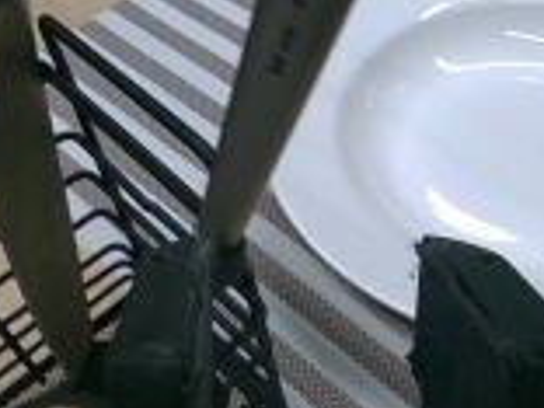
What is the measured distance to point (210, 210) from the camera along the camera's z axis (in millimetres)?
117

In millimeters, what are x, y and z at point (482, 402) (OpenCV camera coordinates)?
(22, 21, 78)

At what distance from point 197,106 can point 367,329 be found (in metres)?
0.14

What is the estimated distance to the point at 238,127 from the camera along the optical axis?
0.12 m

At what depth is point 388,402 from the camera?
0.25 metres

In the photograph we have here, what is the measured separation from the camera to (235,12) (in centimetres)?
40.2

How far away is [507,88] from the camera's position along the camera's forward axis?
1.092 feet

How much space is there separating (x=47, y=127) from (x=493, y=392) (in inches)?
5.38

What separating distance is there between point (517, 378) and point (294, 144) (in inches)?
8.74

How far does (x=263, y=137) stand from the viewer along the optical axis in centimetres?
11.7

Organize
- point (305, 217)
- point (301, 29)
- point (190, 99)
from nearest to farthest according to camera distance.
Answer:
1. point (301, 29)
2. point (305, 217)
3. point (190, 99)

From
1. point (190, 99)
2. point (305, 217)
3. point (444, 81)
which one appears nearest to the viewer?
point (305, 217)

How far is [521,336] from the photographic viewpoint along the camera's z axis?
75 mm

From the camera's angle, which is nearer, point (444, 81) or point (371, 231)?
point (371, 231)

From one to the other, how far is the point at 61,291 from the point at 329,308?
11.1 centimetres

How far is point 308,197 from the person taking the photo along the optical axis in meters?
0.27

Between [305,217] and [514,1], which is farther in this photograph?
[514,1]

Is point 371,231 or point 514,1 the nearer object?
point 371,231

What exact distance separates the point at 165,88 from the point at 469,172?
150mm

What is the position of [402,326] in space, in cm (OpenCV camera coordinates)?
(4.7, 4.4, 27.2)

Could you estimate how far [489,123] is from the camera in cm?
32.1

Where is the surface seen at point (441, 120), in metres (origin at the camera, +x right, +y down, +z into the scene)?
(0.071, -0.035, 0.325)

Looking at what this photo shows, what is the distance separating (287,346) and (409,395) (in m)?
0.05
